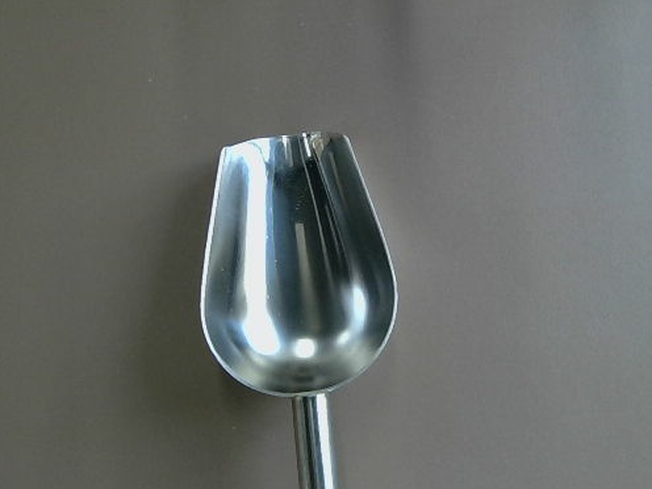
depth of the point at (521, 232) - 33.4 cm
the point at (254, 226) distance from lens - 32.6 cm
the point at (321, 167) observed depth - 33.2 cm
the point at (531, 359) distance from lens - 32.6 cm
camera depth of the point at (175, 310) - 34.2 cm
the point at (62, 179) depth (from camera) - 35.4 cm
the point at (462, 87) distance from lens - 34.5 cm
true distance the point at (531, 359) to the point at (175, 310) - 19.8 cm
